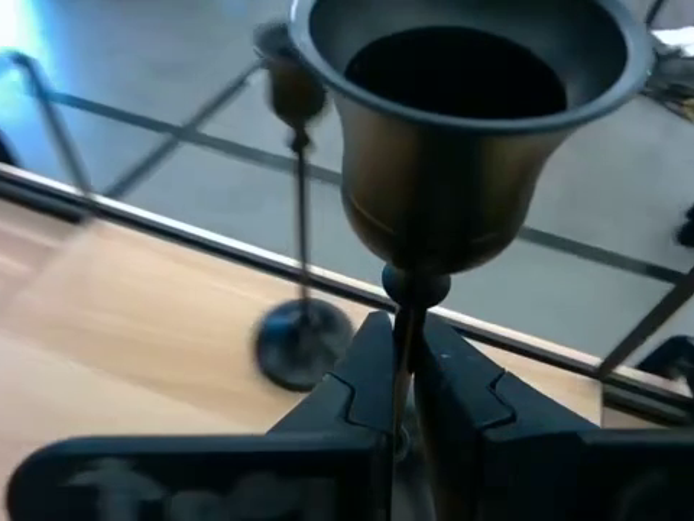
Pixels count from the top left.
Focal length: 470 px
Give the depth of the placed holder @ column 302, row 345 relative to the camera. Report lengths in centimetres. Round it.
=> roughly 30 centimetres
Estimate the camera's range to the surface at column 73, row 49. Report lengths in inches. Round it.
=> roughly 95 inches
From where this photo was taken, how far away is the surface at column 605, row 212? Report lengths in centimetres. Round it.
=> roughly 178 centimetres
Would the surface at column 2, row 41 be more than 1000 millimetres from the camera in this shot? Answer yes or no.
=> yes
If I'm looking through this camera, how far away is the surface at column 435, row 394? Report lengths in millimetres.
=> roughly 77 millimetres
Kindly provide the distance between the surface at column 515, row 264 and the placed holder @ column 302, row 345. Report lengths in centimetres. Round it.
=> roughly 141 centimetres
